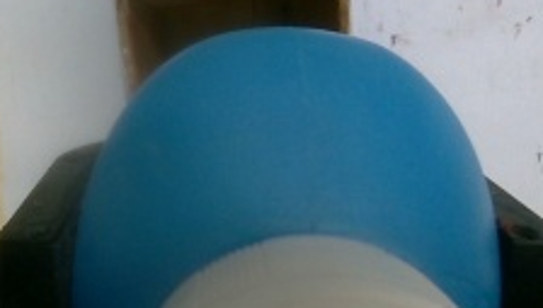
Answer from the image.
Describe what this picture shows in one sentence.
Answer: A large, smooth blue object with a rounded top and a pale curved area at its lower edge fills most of the view, with dark parts on both sides and a whitish, marked surface and something brown behind it.
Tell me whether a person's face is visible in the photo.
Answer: No, there is no face visible in the photo.
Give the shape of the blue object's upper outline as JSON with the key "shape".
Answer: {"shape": "rounded arch"}
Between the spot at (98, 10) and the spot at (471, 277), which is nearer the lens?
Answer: The spot at (471, 277)
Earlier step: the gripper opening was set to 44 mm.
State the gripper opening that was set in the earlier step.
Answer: 44 mm
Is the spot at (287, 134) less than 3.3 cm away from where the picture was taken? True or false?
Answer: False
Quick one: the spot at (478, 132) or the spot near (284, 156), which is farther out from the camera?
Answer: The spot at (478, 132)
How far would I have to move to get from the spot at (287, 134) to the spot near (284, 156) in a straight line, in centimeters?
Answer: 0.3 cm
